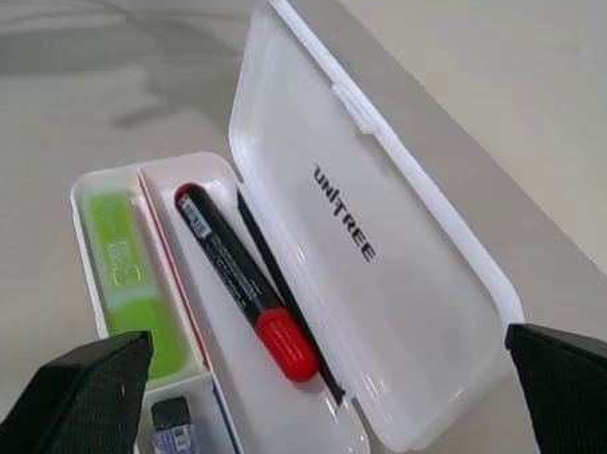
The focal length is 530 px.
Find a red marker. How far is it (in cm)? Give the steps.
Pixel: (257, 299)
Endpoints: (230, 292), (261, 272)
Size in the image = √((261 - 230)² + (292 - 272)²) = 37 px
Physical size ≈ 1.7 cm
Distance from the camera = focal length × physical size / size in the image = 530 × 1.7 / 37 = 24.4 cm
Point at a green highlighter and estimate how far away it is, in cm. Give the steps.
Pixel: (134, 303)
Endpoints: (102, 295), (153, 275)
Size in the image = √((153 - 102)² + (295 - 275)²) = 55 px
Physical size ≈ 2.5 cm
Distance from the camera = focal length × physical size / size in the image = 530 × 2.5 / 55 = 24.1 cm
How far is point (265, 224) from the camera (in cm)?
26.9
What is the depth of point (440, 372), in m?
0.18
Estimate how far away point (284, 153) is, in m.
0.26
